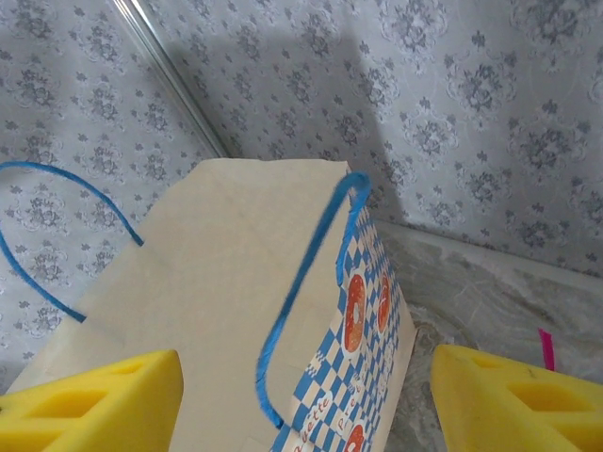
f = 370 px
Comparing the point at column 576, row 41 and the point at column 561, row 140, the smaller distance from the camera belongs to the point at column 576, row 41.
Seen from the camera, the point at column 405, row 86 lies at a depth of 15.4 inches.
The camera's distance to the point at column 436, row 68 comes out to 14.0 inches.
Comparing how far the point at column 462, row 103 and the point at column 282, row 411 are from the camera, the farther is the point at column 462, row 103.
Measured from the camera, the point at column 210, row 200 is 14.1 inches away.
